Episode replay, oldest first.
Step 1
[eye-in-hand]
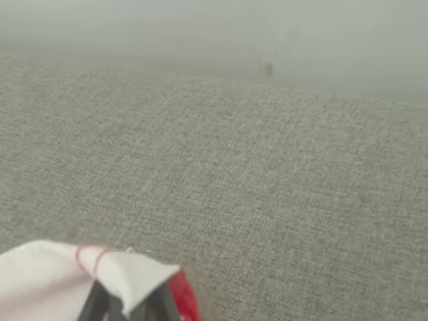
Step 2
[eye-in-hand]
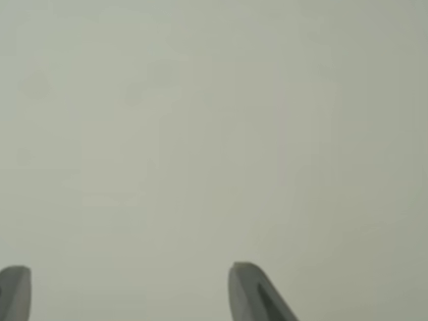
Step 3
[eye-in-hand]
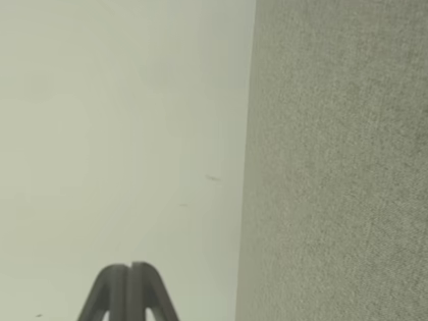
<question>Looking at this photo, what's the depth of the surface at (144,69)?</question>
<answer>60.3 cm</answer>
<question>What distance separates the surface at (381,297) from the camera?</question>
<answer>23.8 cm</answer>
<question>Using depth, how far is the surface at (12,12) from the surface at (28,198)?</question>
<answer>21.0 cm</answer>
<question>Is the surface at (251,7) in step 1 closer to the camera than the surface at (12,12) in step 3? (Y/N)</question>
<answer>Y</answer>
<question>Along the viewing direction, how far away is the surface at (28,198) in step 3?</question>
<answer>60.7 cm</answer>
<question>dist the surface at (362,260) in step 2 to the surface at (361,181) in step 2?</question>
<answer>9.2 cm</answer>
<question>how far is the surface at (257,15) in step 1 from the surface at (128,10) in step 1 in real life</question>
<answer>9.2 cm</answer>
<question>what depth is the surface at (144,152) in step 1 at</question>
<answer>18.6 cm</answer>
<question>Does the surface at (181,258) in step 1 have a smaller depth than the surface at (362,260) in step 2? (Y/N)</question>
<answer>Y</answer>
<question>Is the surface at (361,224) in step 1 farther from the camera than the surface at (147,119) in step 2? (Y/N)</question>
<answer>N</answer>
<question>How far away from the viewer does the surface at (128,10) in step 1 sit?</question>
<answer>37.4 cm</answer>
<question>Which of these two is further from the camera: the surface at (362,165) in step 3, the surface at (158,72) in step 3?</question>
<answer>the surface at (158,72) in step 3</answer>
